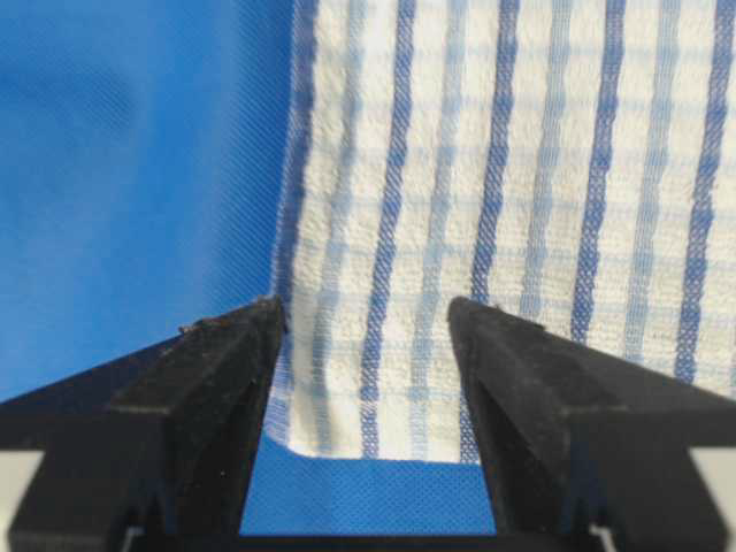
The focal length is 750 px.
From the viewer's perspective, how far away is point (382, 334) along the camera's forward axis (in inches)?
7.52

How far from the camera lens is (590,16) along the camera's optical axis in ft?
0.609

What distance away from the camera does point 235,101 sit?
20.5cm

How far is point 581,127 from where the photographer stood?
0.187m

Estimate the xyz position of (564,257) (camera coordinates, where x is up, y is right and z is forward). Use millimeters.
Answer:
(8, 51, 189)

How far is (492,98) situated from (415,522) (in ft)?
0.362

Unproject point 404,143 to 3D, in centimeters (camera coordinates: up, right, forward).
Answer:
(3.6, 1.1, 19.0)

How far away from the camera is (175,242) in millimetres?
211

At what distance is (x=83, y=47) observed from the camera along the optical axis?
21.3 cm

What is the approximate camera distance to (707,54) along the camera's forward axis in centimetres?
18.3

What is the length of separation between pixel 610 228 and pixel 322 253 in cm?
7.2

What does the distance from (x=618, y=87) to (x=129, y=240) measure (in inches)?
5.38

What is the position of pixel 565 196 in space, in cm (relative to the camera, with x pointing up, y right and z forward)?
(2.3, 5.1, 18.8)

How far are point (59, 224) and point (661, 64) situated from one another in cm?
16.7

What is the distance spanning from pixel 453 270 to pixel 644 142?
0.056 metres

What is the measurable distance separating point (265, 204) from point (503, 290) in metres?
0.067

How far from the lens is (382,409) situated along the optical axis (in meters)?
0.194

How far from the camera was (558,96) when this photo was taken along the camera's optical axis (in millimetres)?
187
